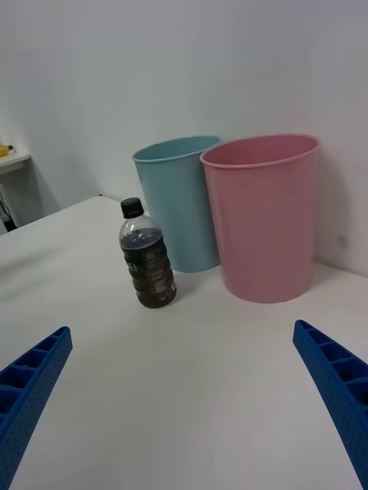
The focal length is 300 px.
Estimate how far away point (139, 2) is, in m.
0.573
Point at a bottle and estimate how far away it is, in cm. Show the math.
Pixel: (148, 264)
Opposite edges: (130, 198), (159, 307)
Size in pixels = √((159 − 130)² + (307 − 198)²) = 113 px
Real size ≈ 18.4 cm
Depth = focal length × real size ÷ size in pixels = 300 × 18.4 ÷ 113 = 48.8 cm
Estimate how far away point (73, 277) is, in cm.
64.6
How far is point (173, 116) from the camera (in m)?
0.648
